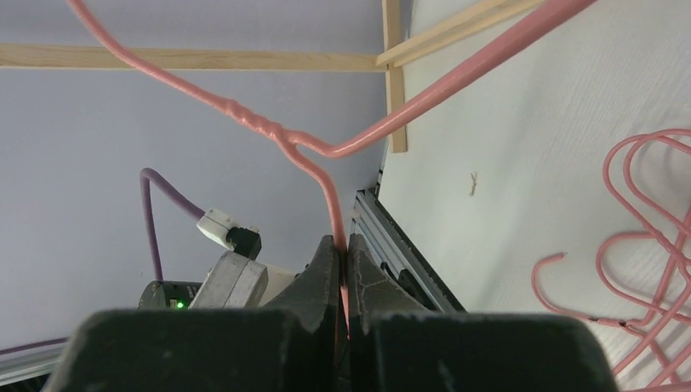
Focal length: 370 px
Measured from the camera, the spot at pixel (354, 180) is 773 mm away.
Measured in 3D, the distance from the spot at pixel (260, 149) to the spot at pixel (96, 121) is 241 mm.
The depth of the spot at pixel (571, 304) is 351 mm.
Of the pair the spot at pixel (178, 164) and the spot at pixel (96, 121), the one farther out is the spot at pixel (178, 164).
The distance between the lens and the spot at pixel (650, 72) is 267 mm.
